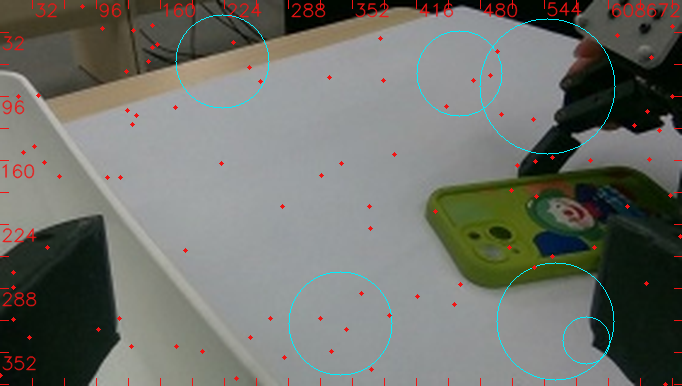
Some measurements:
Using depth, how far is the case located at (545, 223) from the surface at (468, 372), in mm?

Around 117 mm

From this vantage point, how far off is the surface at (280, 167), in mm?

Around 375 mm

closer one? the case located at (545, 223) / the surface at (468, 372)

The surface at (468, 372)

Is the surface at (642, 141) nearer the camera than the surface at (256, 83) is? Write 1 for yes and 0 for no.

1

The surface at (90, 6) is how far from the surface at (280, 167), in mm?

Around 1495 mm

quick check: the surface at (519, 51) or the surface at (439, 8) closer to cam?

The surface at (519, 51)

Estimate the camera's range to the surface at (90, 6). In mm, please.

Around 1559 mm

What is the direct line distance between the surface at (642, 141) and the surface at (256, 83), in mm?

Around 327 mm

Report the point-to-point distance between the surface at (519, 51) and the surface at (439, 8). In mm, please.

Around 891 mm

